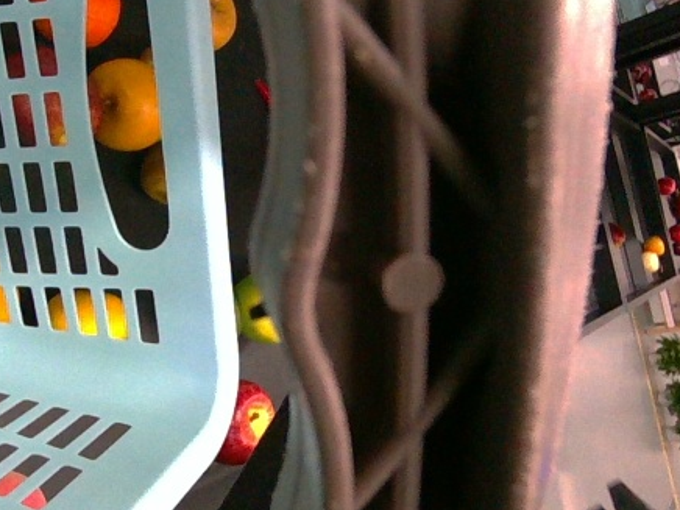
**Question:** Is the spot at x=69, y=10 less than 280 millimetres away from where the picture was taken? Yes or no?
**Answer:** Yes

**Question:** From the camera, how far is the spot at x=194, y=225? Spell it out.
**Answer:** Two hundred twenty-one millimetres

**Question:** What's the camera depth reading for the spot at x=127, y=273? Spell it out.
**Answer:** Two hundred thirty-nine millimetres

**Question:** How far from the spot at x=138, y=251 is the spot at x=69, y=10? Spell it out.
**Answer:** Ninety-one millimetres

